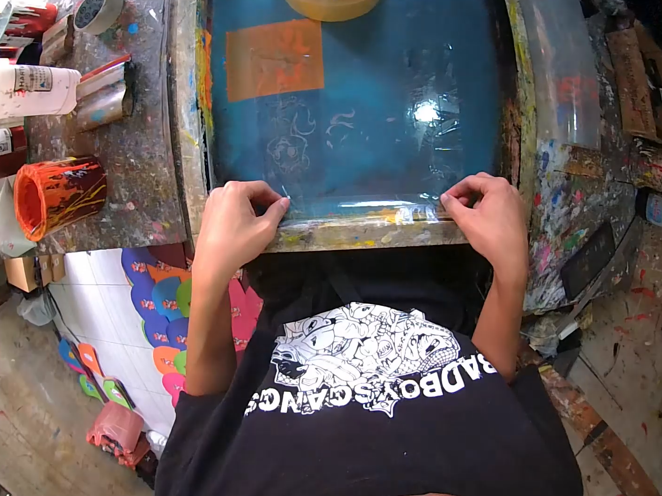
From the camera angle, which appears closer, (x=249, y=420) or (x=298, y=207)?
(x=249, y=420)

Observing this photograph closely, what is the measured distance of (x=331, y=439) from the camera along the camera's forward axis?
20.3 centimetres

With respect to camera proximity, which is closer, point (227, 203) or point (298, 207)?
point (227, 203)

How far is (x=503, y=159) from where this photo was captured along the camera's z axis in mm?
331

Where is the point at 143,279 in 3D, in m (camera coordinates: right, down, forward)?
(-0.830, 0.140, 1.075)

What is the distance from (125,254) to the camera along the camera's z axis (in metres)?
1.024

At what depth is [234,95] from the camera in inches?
12.43

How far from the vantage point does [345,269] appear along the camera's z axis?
16.04 inches

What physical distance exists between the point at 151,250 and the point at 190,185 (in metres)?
0.944

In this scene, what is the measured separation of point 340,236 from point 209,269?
0.510ft

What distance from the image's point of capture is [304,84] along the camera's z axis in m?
0.312

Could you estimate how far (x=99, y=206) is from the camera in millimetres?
362

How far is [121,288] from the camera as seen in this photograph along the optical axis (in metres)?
1.094

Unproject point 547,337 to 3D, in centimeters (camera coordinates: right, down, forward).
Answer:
(53.7, 21.8, 53.5)

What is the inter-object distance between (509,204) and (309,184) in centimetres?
24.0

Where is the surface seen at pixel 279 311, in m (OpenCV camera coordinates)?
(-0.079, 0.099, 0.433)

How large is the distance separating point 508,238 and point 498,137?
0.529 ft

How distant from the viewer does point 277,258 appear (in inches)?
16.97

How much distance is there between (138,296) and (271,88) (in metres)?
1.215

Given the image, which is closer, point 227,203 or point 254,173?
point 227,203

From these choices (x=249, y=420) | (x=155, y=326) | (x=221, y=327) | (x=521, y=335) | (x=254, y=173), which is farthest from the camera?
(x=155, y=326)

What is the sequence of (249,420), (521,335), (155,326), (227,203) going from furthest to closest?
(155,326)
(521,335)
(227,203)
(249,420)

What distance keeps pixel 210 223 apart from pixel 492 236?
29.3 cm
